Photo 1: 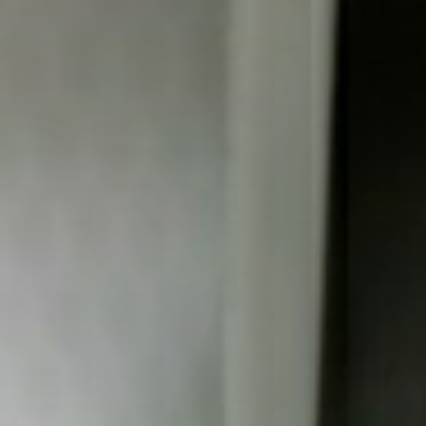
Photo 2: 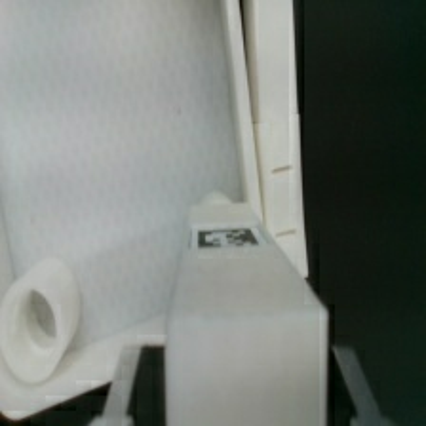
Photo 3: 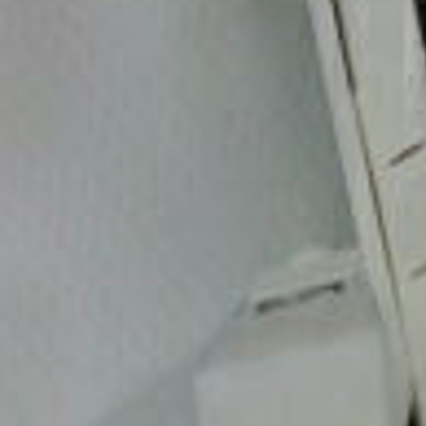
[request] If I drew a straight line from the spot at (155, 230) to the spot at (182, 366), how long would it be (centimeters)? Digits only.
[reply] 2.7
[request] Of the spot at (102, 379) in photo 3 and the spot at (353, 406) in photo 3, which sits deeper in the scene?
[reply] spot at (102, 379) in photo 3
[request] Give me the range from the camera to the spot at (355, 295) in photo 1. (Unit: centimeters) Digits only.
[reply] 9.1
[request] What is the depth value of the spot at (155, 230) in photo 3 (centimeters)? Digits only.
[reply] 23.7
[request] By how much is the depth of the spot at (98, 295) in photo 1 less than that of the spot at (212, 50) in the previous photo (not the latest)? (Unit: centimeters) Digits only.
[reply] 7.8
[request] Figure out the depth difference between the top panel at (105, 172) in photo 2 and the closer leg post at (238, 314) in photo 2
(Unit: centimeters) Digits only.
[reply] 10.9
